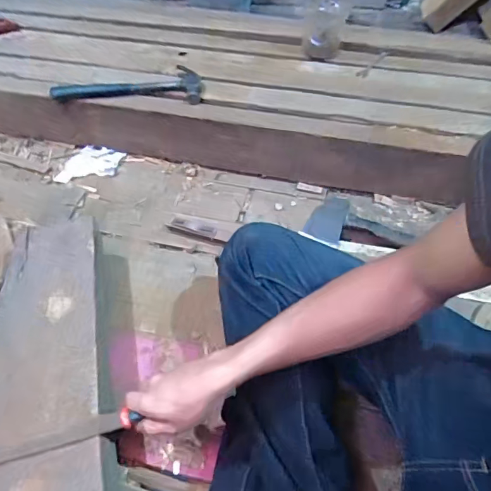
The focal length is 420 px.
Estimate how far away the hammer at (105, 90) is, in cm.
94.3
